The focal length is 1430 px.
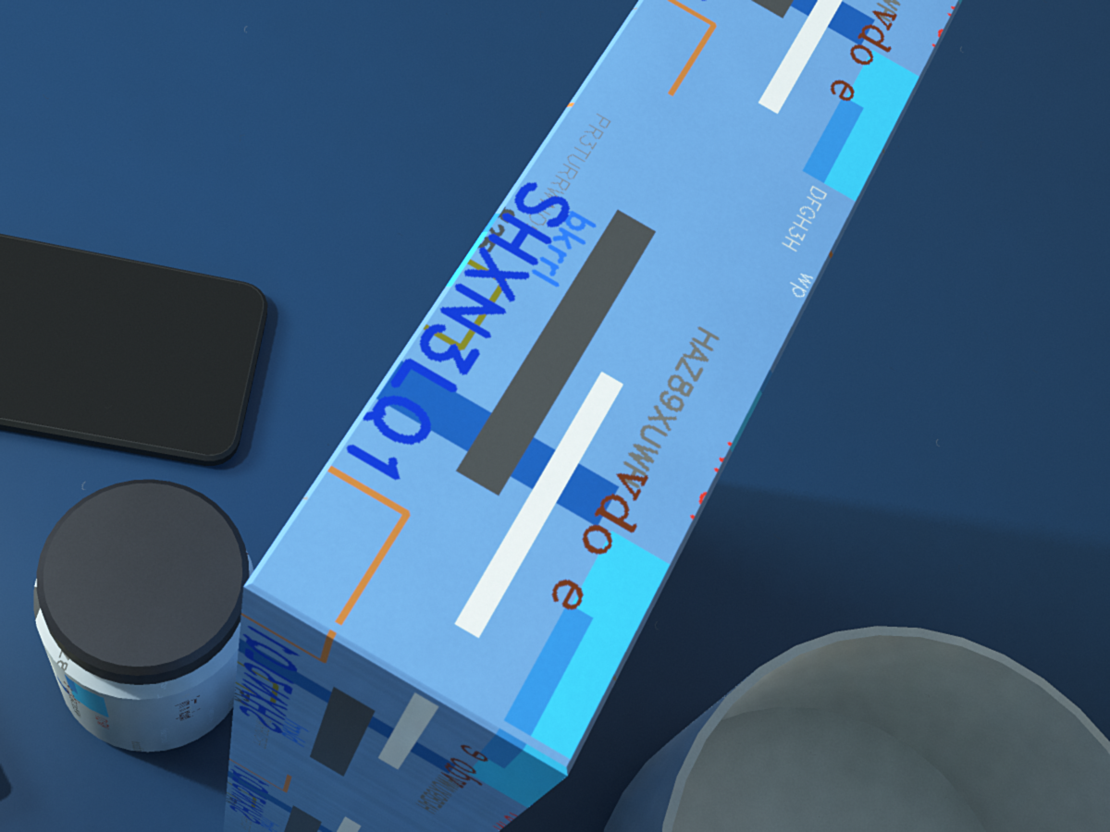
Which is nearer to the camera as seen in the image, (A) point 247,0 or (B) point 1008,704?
(B) point 1008,704

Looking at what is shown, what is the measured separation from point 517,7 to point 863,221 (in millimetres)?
185

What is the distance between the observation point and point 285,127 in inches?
23.51

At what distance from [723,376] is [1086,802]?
317 mm

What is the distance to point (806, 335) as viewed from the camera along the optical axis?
2.008 feet

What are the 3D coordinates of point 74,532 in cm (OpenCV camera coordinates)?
(-13.7, 3.3, 40.6)

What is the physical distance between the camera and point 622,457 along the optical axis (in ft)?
0.73

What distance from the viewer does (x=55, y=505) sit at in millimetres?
511

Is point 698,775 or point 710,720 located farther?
point 698,775

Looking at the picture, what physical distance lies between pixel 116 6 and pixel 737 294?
0.45 m

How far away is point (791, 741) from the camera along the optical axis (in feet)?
1.74

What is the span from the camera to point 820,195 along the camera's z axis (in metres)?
0.25

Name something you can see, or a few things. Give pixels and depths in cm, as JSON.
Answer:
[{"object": "jar", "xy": [143, 612], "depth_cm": 40.1}]

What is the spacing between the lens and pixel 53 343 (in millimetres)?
527

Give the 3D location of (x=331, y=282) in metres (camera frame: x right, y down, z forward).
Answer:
(-0.089, -0.054, 0.572)

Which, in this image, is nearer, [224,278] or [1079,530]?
[224,278]

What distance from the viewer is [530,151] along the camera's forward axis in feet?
2.03

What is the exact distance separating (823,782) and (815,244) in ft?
1.08
